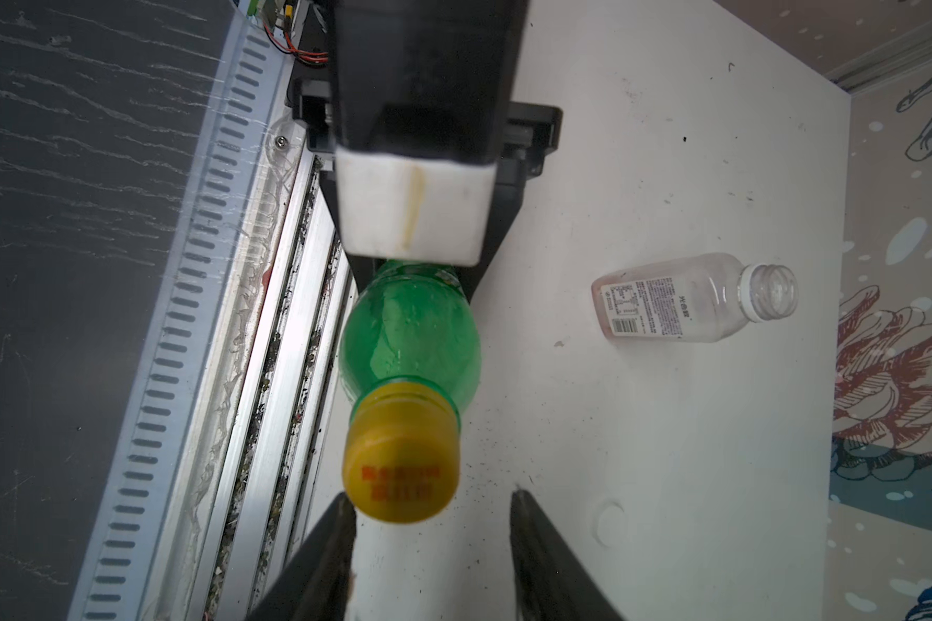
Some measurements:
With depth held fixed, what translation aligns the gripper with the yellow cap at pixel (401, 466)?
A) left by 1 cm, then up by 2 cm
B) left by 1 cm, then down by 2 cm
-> A) left by 1 cm, then up by 2 cm
